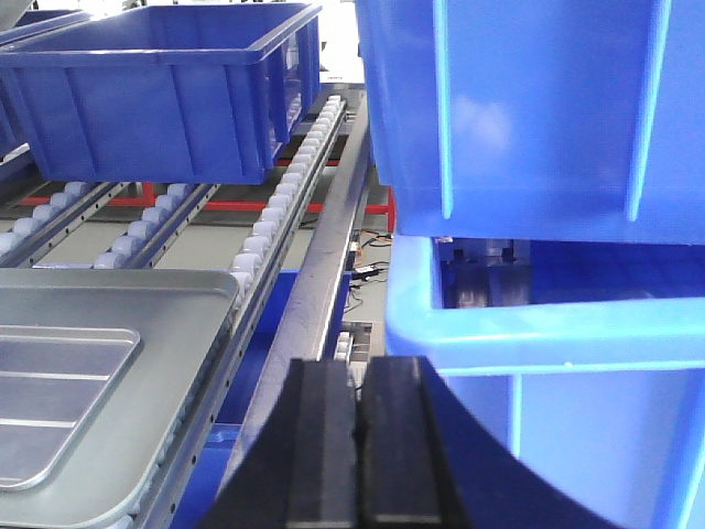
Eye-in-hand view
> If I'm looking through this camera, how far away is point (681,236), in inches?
9.5 inches, roughly.
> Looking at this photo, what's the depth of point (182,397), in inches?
Estimated at 14.6 inches.
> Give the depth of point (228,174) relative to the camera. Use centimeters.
The depth is 70.2 centimeters.
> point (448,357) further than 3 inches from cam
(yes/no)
Yes
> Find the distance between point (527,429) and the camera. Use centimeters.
Somewhere near 21.2 centimeters.
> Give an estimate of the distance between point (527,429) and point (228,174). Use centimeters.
I'd say 56.5 centimeters.
